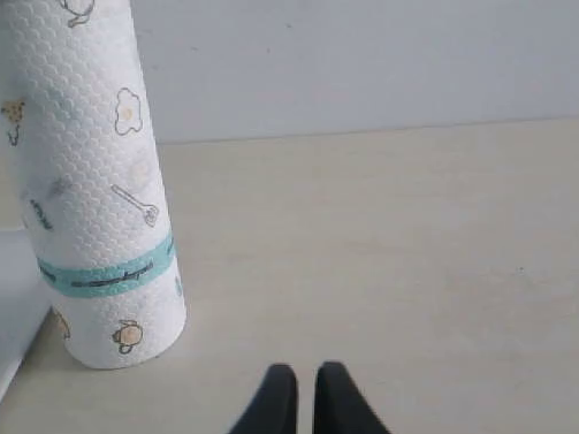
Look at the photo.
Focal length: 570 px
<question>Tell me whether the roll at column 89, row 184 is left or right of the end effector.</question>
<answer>The lateral correction needed for the roll at column 89, row 184 is to the left.</answer>
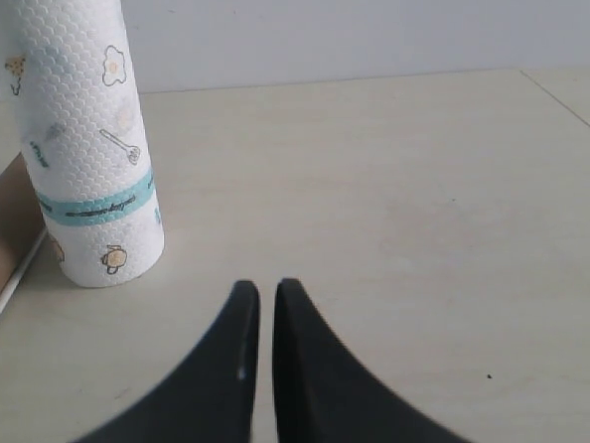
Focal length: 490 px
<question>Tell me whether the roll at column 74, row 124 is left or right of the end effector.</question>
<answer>The lateral correction needed for the roll at column 74, row 124 is to the left.</answer>
